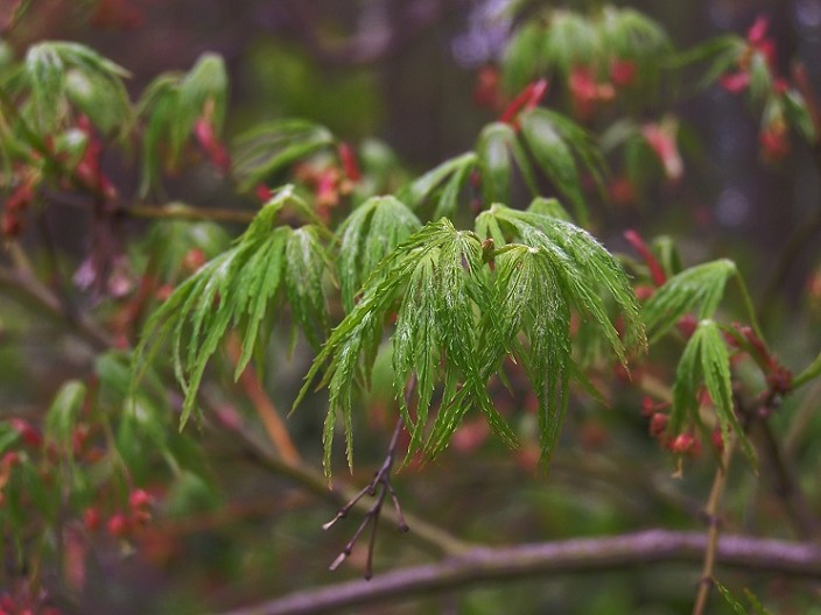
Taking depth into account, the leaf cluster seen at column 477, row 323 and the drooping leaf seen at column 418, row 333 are 21 millimeters apart.
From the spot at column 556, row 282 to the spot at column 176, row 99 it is 195 millimeters.
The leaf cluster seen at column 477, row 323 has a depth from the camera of 340 millimeters.
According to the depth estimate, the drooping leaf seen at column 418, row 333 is 324 millimeters from the camera.
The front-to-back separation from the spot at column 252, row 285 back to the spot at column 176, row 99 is 113 millimeters.
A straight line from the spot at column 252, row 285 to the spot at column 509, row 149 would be 106 millimeters long.
